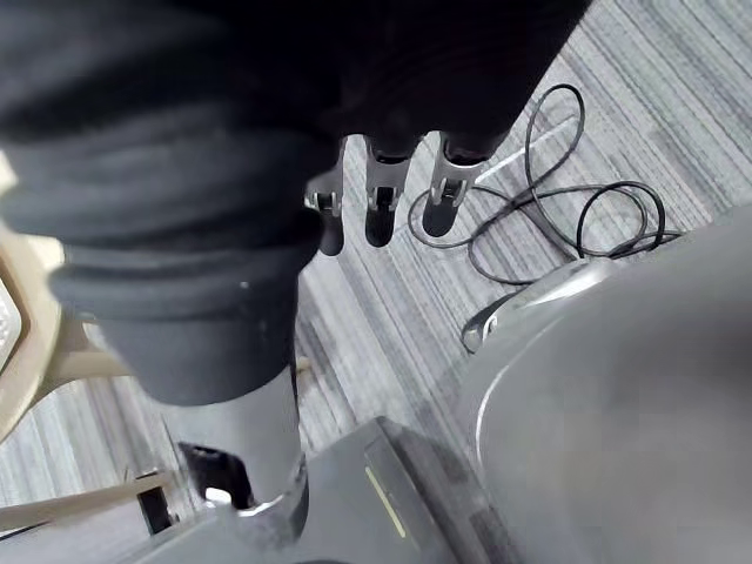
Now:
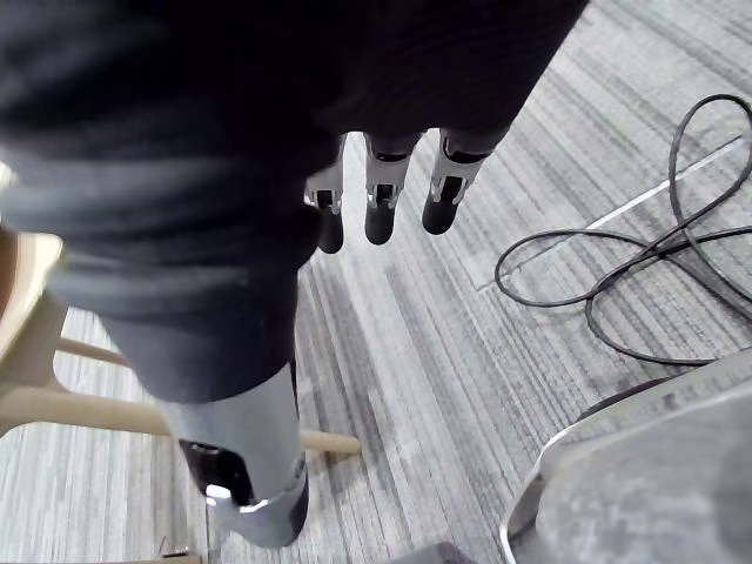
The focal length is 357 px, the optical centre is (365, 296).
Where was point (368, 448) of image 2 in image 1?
[316, 362]
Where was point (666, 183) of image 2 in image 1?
[523, 150]
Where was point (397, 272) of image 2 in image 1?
hidden
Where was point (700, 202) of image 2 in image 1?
[544, 167]
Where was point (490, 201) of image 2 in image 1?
hidden
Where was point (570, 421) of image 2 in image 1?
[458, 325]
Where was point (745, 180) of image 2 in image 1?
[571, 151]
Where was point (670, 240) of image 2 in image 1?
[523, 196]
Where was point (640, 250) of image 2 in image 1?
[505, 203]
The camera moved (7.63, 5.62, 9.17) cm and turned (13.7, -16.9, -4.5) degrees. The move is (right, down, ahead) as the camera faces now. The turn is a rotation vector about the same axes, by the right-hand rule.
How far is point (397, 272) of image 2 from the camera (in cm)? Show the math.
Match in image 1: hidden, so can't triangulate
Depth ≈ 58.5 cm
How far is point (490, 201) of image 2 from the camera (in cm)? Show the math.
Match in image 1: hidden, so can't triangulate
Depth ≈ 52.2 cm
